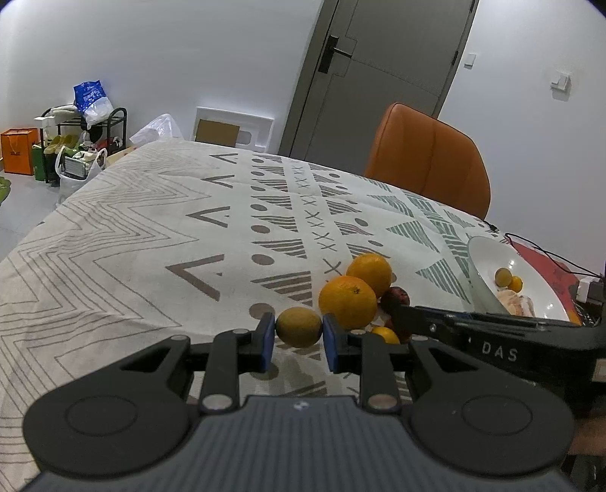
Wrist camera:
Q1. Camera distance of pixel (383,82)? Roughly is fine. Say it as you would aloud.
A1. one thousand three hundred sixty-six millimetres

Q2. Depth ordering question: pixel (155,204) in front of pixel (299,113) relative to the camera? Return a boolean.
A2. true

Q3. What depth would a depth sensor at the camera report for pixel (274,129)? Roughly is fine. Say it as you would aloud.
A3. one thousand five hundred twenty-two millimetres

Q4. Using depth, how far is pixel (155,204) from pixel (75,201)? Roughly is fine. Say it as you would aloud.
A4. ninety-five millimetres

